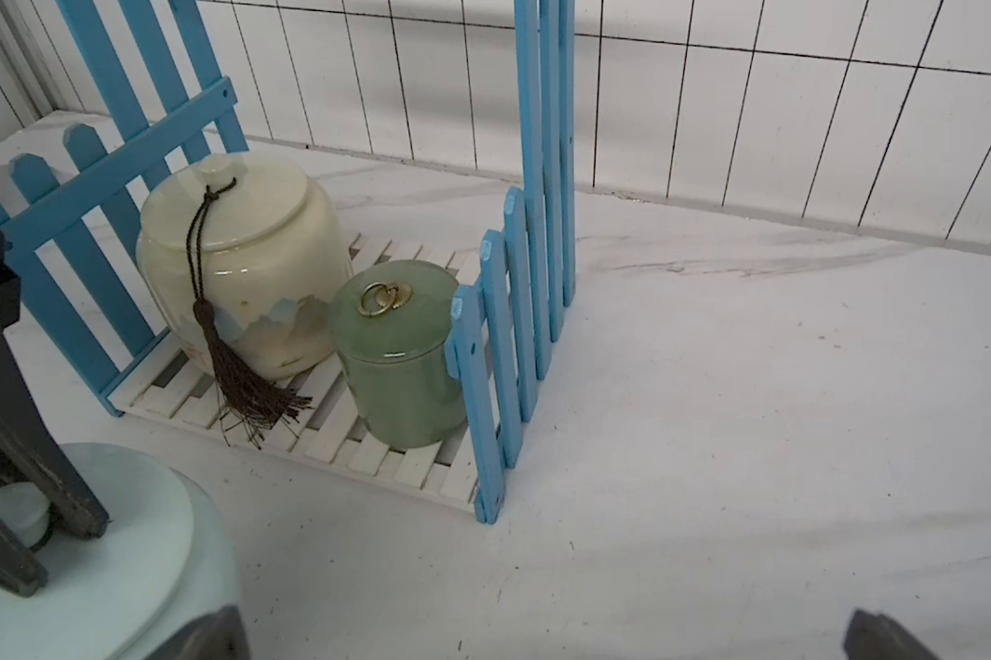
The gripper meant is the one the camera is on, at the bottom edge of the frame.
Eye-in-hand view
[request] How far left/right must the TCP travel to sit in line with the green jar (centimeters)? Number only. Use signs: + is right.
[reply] -8.4
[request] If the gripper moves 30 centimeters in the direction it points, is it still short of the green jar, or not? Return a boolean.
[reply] false
